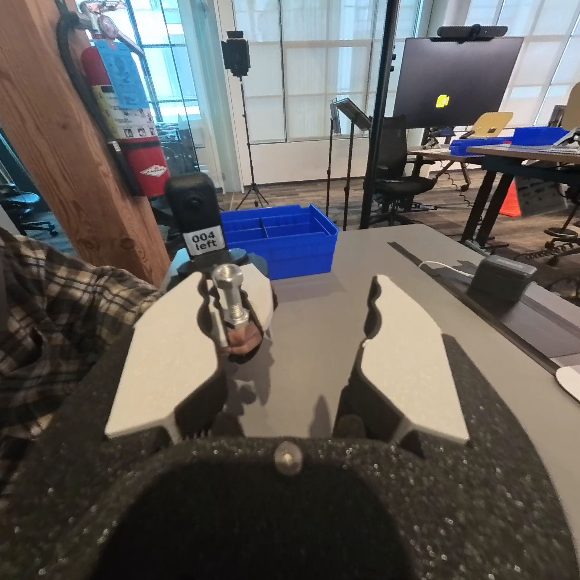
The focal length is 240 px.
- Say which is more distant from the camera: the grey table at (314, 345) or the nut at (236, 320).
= grey table
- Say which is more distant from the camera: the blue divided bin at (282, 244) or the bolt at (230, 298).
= blue divided bin
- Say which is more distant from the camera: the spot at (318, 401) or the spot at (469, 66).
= spot at (469, 66)
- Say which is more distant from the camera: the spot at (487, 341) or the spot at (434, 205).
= spot at (434, 205)
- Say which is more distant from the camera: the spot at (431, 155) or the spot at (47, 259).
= spot at (431, 155)
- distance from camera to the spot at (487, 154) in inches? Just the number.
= 69.8
